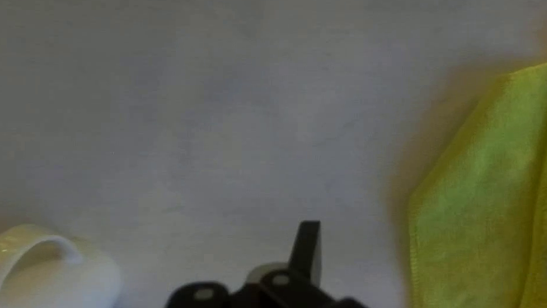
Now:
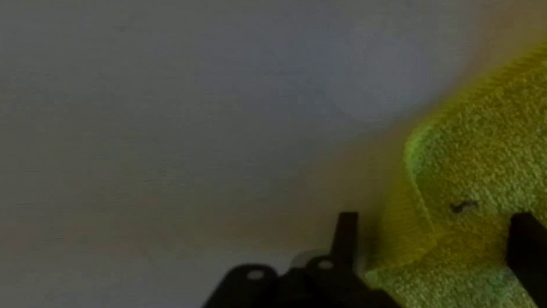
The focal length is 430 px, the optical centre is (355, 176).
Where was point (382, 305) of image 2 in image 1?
on the gripper
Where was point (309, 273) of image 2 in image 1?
on the gripper
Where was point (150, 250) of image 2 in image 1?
[76, 73]
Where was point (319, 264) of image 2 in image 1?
on the gripper
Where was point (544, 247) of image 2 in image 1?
on the gripper
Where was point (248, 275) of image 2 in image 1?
on the gripper
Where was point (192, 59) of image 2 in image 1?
out of view
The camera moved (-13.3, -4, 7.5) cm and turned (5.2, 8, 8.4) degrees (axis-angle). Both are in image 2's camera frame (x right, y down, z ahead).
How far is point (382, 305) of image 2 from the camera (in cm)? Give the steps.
Same point in image 1: it moves with the camera, so can't triangulate
Depth by eye ≈ 9.7 cm
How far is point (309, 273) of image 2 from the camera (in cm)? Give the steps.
Same point in image 1: it moves with the camera, so can't triangulate
Depth by eye ≈ 12.0 cm
